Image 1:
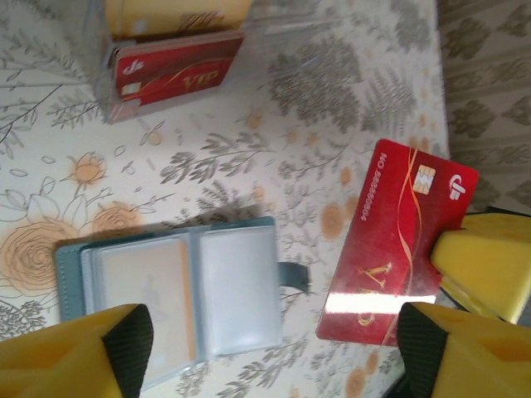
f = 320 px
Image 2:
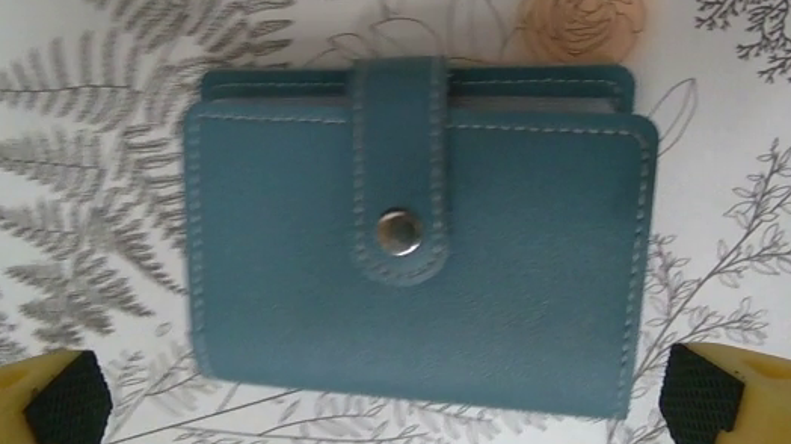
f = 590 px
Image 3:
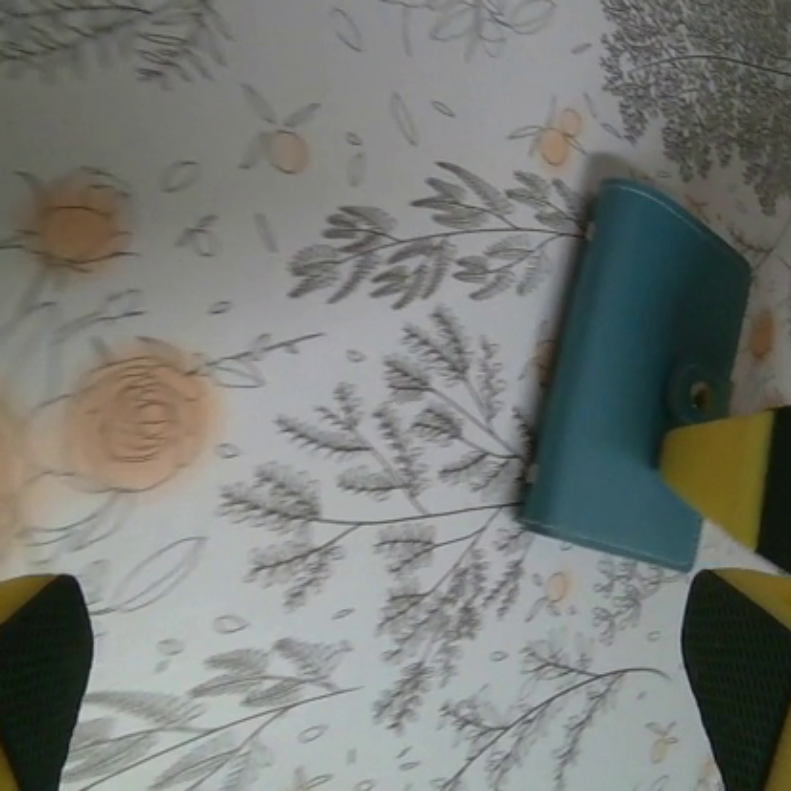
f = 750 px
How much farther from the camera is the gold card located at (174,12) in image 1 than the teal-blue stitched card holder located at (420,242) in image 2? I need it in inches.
1.9 inches

